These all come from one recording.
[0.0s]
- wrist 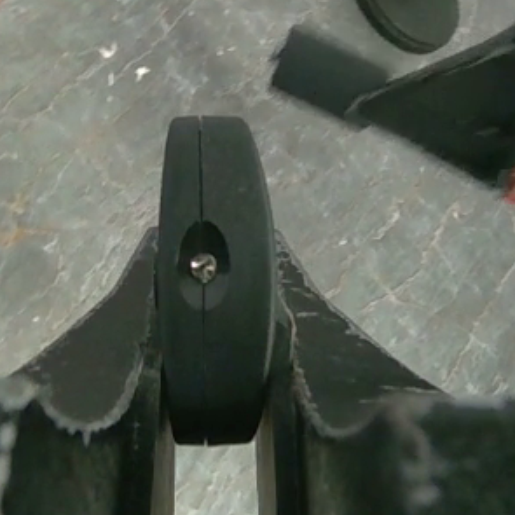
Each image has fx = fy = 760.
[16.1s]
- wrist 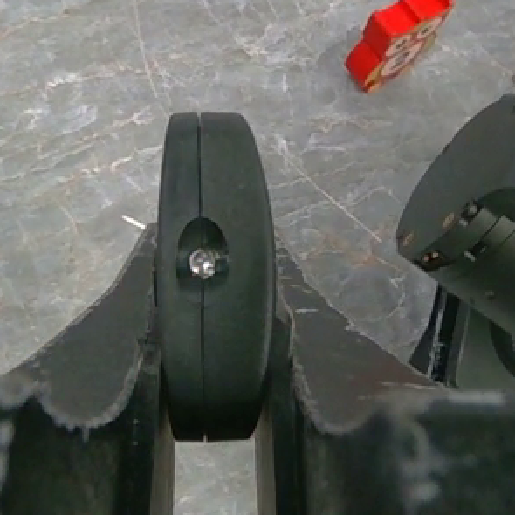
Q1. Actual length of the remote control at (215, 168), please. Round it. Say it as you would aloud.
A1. Four centimetres

